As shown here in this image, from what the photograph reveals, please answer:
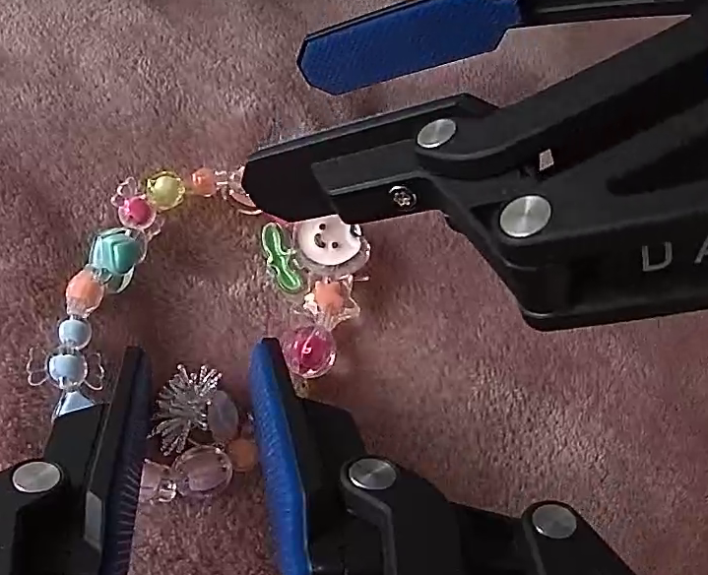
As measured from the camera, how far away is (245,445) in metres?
0.119

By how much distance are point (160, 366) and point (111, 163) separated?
0.180 ft

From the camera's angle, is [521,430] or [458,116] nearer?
[458,116]

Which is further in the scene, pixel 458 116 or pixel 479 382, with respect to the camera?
pixel 479 382

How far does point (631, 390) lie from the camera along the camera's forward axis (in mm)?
151

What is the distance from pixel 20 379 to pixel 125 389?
0.029 meters

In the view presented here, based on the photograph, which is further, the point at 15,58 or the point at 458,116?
the point at 15,58

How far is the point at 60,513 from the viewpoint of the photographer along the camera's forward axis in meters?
0.073

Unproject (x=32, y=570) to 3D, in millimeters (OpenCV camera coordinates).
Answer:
(-38, 38, 64)

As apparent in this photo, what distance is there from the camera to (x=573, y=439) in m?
0.141

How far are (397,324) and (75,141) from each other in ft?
0.304

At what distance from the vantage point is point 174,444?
11.5cm

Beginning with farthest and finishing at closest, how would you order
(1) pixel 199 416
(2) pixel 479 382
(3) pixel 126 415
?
(2) pixel 479 382 → (1) pixel 199 416 → (3) pixel 126 415

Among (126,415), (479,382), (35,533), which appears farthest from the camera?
(479,382)

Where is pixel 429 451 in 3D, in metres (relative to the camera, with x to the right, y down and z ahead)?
(0.018, 0.036, 0.129)

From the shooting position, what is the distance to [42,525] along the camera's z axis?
0.231 ft

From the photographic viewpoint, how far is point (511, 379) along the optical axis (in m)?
0.144

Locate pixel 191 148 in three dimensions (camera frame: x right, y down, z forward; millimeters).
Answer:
(-41, -36, 148)

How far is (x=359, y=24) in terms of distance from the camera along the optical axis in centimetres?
14.2

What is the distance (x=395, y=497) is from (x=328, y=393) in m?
0.051

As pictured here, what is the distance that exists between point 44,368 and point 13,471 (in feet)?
0.137

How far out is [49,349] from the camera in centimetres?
11.4

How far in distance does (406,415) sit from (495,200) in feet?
0.202
